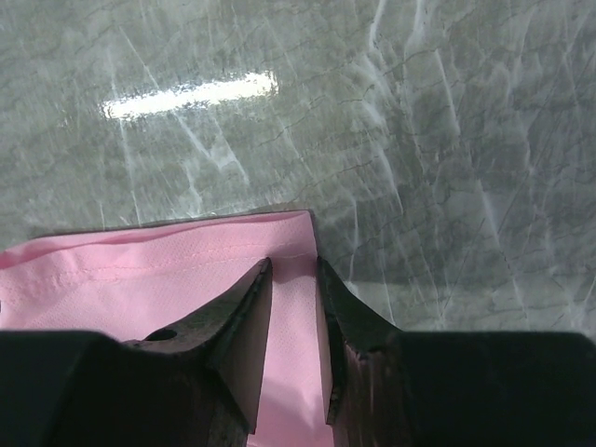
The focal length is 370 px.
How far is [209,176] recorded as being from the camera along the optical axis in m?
0.144

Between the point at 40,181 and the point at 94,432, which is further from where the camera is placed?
the point at 40,181

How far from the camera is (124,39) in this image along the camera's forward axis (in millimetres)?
127

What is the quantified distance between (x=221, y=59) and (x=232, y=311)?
0.084m

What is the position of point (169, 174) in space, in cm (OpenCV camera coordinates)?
(-5.5, -1.9, 14.7)

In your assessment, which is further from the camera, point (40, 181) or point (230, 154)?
point (40, 181)

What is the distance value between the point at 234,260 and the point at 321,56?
0.288 ft

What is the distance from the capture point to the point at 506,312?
14.2 cm

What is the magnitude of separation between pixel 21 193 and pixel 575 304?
0.238 meters

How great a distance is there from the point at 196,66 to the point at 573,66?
0.382ft

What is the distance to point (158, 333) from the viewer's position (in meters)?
0.074

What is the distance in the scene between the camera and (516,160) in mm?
117

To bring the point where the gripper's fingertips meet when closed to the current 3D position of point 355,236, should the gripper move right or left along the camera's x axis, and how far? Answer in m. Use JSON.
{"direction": "right", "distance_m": 0.025}

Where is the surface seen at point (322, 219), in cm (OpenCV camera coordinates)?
(0.7, -0.1, 14.1)

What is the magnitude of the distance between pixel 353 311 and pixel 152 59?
11.0 centimetres

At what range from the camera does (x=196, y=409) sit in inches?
2.38

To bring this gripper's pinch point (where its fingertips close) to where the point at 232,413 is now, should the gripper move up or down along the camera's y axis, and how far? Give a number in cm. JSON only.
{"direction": "down", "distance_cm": 2.4}

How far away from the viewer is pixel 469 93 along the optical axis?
0.112 meters

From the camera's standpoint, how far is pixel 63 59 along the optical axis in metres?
0.135

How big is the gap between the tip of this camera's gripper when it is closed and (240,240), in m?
0.024

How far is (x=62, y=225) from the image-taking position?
0.171 m

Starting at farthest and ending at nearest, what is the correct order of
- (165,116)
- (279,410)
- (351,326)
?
(279,410)
(165,116)
(351,326)

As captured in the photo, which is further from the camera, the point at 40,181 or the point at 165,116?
the point at 40,181

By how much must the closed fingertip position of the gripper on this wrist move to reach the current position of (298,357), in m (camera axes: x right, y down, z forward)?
(0.002, 0.046, 0.024)

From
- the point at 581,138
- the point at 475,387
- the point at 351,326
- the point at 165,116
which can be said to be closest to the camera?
the point at 475,387

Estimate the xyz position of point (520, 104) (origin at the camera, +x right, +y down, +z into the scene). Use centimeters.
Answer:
(6.5, -3.6, 11.0)
